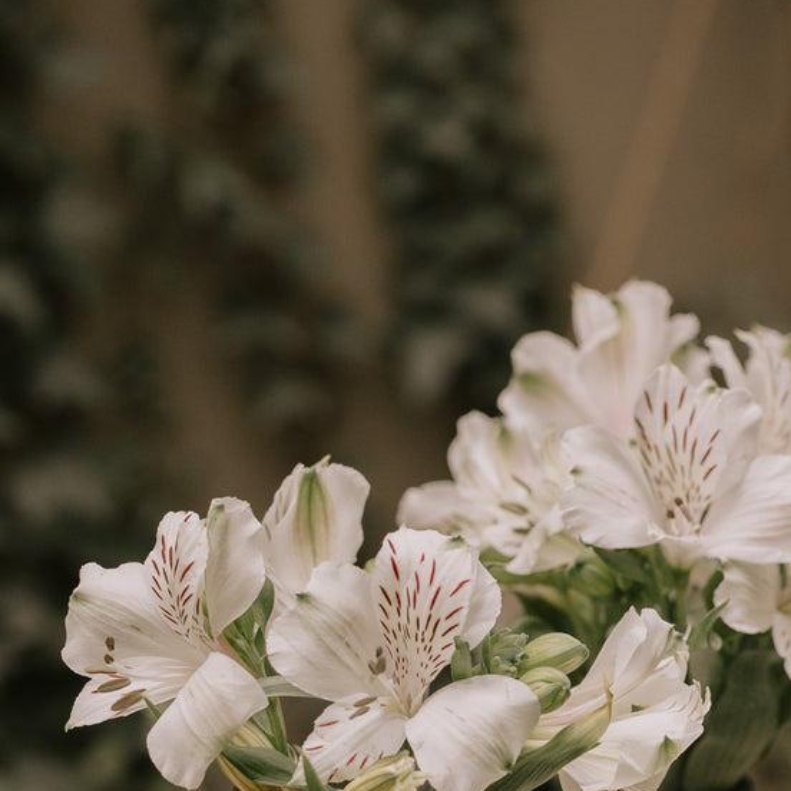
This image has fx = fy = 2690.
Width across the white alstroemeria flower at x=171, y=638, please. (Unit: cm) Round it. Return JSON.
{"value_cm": 6}

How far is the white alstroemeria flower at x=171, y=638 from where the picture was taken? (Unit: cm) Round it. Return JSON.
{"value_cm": 62}

